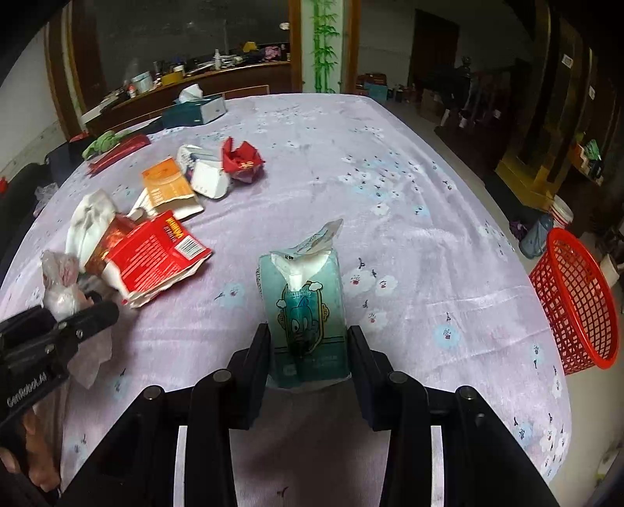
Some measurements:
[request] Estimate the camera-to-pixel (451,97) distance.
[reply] That's 2006 millimeters.
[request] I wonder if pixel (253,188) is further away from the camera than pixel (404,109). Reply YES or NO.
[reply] NO
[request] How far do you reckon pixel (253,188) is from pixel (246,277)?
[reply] About 122 millimeters.
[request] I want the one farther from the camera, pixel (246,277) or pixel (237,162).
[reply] Farther: pixel (237,162)
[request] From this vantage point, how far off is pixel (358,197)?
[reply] 244 millimeters or so.
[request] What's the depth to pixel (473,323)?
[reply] About 151 millimeters.
